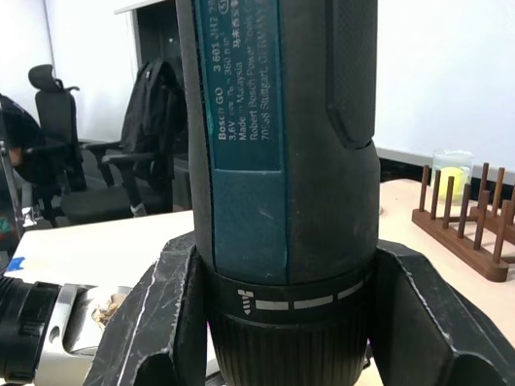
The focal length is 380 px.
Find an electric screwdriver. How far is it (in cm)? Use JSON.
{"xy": [278, 43], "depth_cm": 5.9}
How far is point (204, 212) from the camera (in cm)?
7.2
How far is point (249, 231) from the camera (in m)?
0.068
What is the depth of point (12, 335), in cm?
20.3
